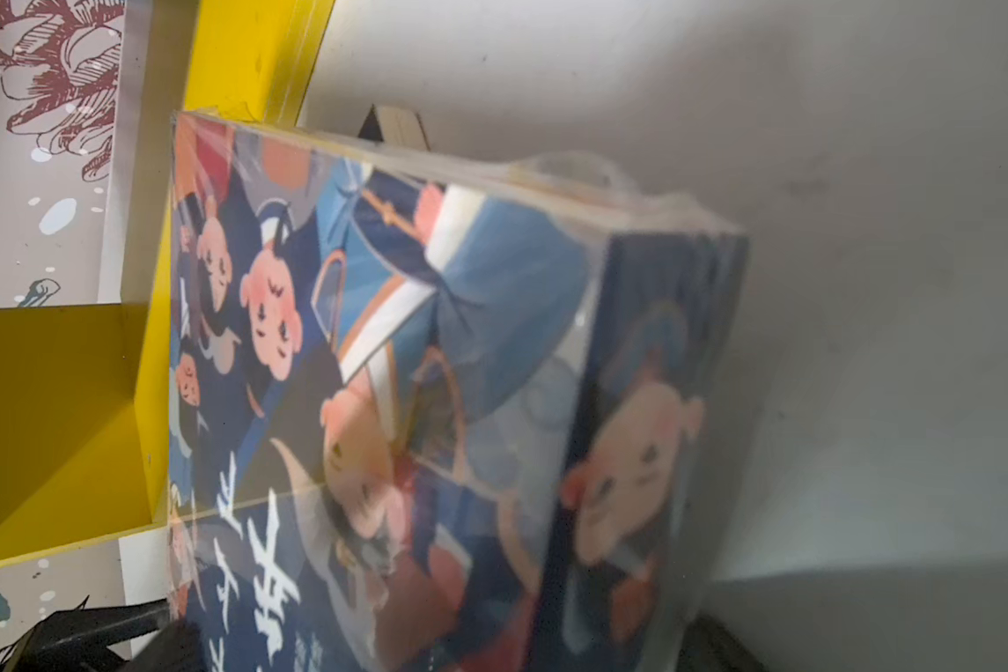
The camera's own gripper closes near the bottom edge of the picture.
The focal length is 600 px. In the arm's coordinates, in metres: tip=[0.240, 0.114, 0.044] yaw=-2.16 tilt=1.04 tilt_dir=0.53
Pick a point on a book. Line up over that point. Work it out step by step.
Book: at (450, 330)
Where the gripper would land: (438, 647)
Gap right in the image ~ 0.012 m
Gap up in the image ~ 0.049 m
Image right, in the arm's axes = (cos(yaw), sin(yaw)) = (cos(-2.16), sin(-2.16)) = (-0.556, -0.831)
Image up, in the arm's axes = (-sin(yaw), cos(yaw)) = (0.831, -0.556)
Move = gap right * image right + gap up * image up = 0.012 * (-0.556, -0.831) + 0.049 * (0.831, -0.556) = (0.034, -0.037) m
Goal = tip + move = (0.240, 0.114) + (0.034, -0.037) = (0.274, 0.077) m
Length of the move = sqrt(0.034**2 + (-0.037)**2) = 0.050 m
Lined up before moving (within 0.02 m)? 0.050 >= 0.02, so no
